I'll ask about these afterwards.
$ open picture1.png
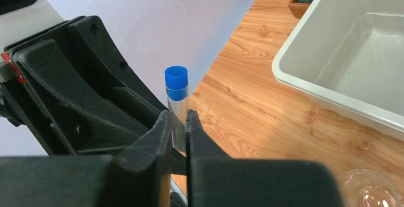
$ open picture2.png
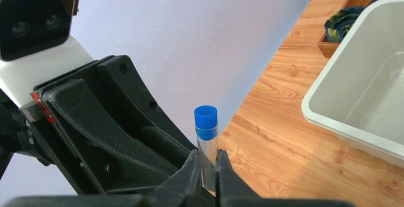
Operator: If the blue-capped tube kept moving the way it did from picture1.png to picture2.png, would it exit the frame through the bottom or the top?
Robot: the bottom
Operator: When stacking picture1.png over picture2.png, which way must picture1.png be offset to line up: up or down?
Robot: down
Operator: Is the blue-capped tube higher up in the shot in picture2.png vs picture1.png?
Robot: no
